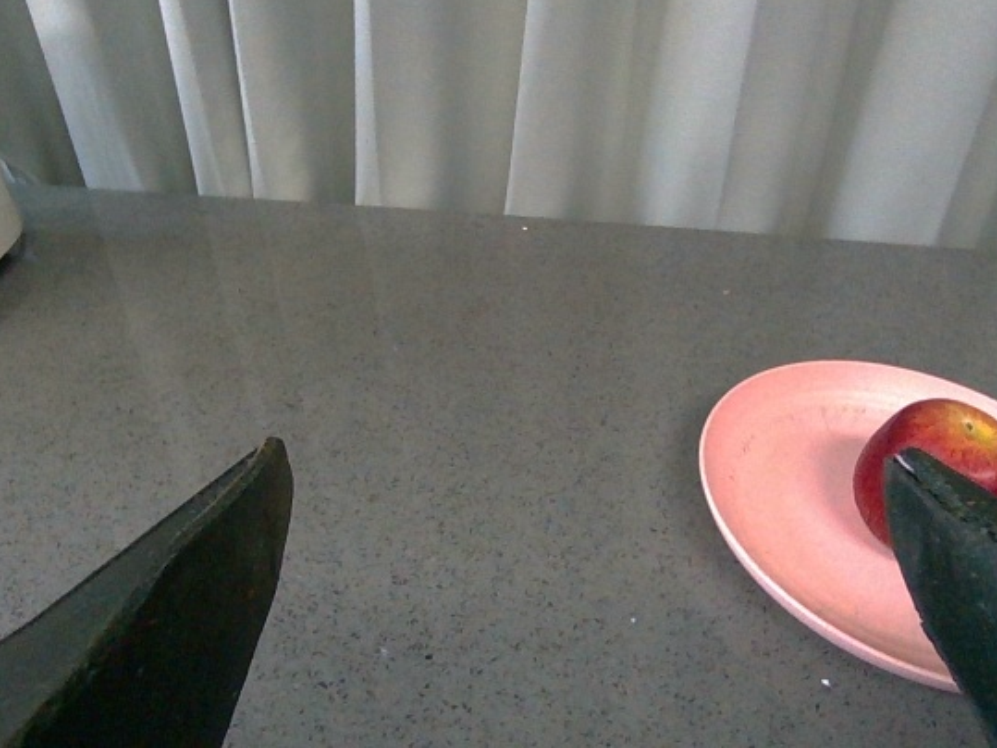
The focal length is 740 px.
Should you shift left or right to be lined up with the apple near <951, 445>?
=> right
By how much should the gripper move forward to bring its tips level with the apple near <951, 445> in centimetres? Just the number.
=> 20.0
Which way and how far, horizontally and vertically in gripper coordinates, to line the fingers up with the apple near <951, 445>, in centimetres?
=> right 20.6, down 16.5
